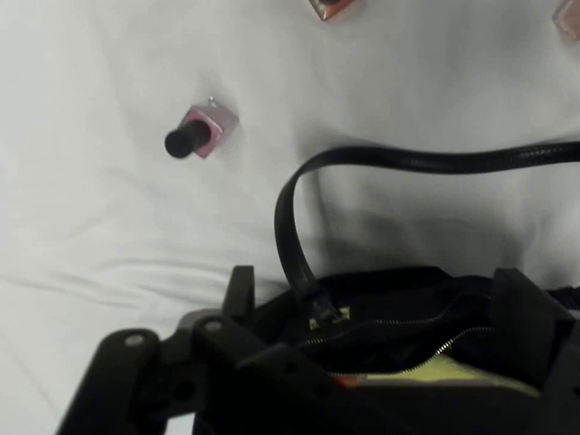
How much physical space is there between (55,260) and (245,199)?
0.188m

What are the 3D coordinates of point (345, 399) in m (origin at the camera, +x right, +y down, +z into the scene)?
(0.010, 0.034, 0.082)

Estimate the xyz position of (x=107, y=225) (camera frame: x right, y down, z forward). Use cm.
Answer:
(-15.6, 0.7, 37.9)

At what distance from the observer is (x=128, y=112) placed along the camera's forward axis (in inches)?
13.42

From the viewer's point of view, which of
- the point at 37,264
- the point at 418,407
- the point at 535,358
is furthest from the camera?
the point at 37,264

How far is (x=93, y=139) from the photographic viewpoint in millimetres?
353

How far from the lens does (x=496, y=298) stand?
15.8 cm

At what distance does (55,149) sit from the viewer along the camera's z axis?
1.181 ft

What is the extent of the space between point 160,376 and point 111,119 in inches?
11.17

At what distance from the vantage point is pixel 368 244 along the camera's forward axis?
354 mm

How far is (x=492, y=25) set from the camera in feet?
0.942

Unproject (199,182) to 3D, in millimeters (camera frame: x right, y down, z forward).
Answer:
(-72, -28, 354)

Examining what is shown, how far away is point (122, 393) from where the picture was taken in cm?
8.9

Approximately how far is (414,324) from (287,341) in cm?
8.9

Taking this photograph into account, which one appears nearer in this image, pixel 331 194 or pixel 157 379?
pixel 157 379

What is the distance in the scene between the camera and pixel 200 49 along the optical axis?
1.039 ft

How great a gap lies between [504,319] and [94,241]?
33.9 cm

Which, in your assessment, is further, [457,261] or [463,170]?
[457,261]

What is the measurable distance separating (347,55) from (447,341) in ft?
0.701

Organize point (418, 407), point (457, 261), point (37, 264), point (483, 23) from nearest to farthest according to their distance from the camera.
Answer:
point (418, 407), point (483, 23), point (457, 261), point (37, 264)

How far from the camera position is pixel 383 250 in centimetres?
35.4

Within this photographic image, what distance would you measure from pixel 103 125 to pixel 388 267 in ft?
0.829
